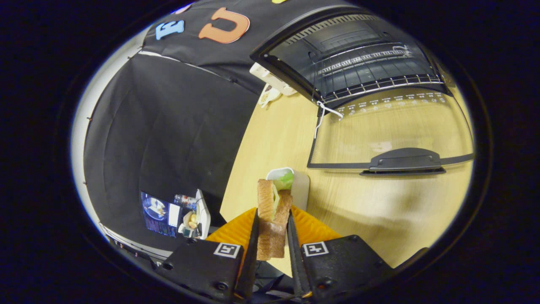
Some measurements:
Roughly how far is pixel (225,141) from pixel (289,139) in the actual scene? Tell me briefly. The distance separating pixel (225,141) and pixel (289,139) is roughly 0.661m.
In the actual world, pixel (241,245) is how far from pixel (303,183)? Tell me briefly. Pixel (303,183) lies at a distance from pixel (241,245) of about 0.144m.
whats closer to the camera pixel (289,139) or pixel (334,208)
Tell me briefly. Between pixel (289,139) and pixel (334,208), the one closer to the camera is pixel (334,208).
